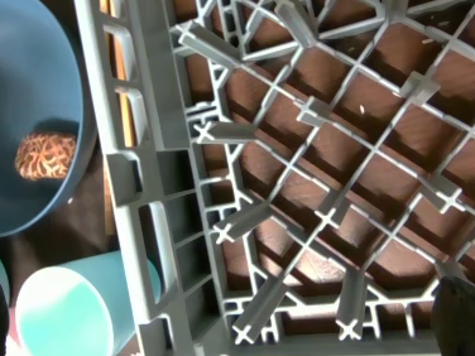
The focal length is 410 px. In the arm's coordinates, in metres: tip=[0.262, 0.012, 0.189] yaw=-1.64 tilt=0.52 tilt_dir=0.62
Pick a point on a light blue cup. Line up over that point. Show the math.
Light blue cup: at (72, 304)
Where the gripper would land: (321, 210)
Gap right in the image ≈ -0.170 m
Gap up in the image ≈ -0.074 m
Image right, in the arm's axes = (cos(yaw), sin(yaw)) = (cos(-1.64), sin(-1.64)) = (-0.069, -0.998)
Image up, in the arm's axes = (-sin(yaw), cos(yaw)) = (0.998, -0.069)
Move = gap right · image right + gap up · image up = -0.170 · (-0.069, -0.998) + (-0.074) · (0.998, -0.069) = (-0.062, 0.175) m
Goal = tip + move = (0.262, 0.012) + (-0.062, 0.175) = (0.200, 0.187) m
Length of the move = √((-0.062)² + 0.175²) = 0.186 m
Lined up before moving (within 0.02 m)? 0.186 ≥ 0.02, so no
